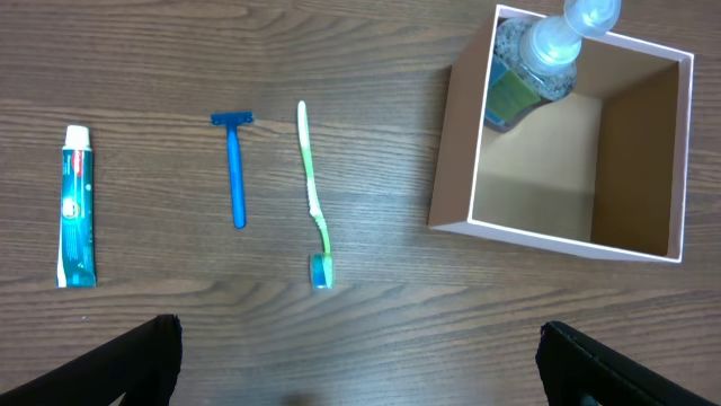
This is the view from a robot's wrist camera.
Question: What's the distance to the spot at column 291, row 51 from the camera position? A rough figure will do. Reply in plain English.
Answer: The spot at column 291, row 51 sits 39 cm from the camera.

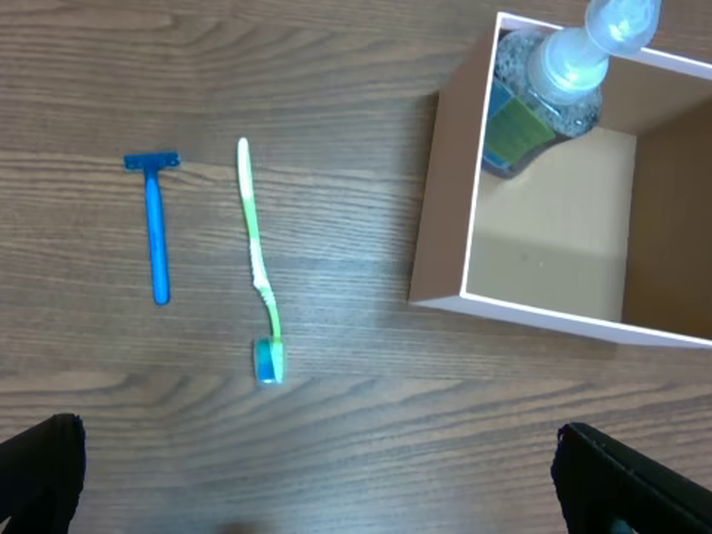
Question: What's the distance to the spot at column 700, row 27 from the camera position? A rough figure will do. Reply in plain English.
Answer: The spot at column 700, row 27 sits 47 cm from the camera.

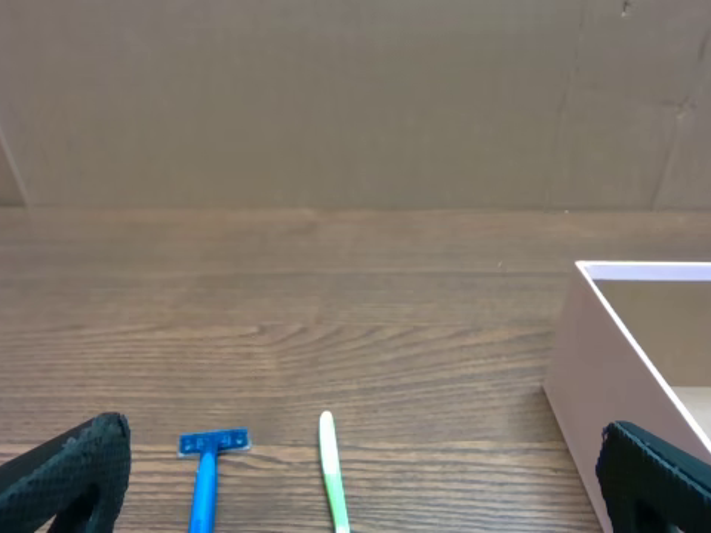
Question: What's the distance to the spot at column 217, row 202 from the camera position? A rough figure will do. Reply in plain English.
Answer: The spot at column 217, row 202 sits 62 cm from the camera.

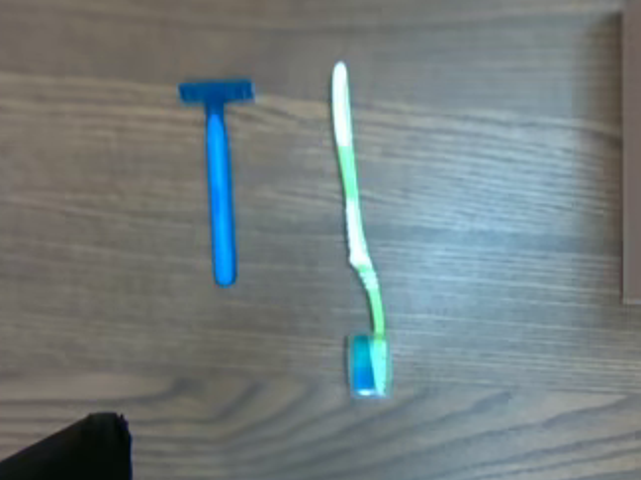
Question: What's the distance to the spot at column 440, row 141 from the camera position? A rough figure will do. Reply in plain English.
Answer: The spot at column 440, row 141 sits 37 cm from the camera.

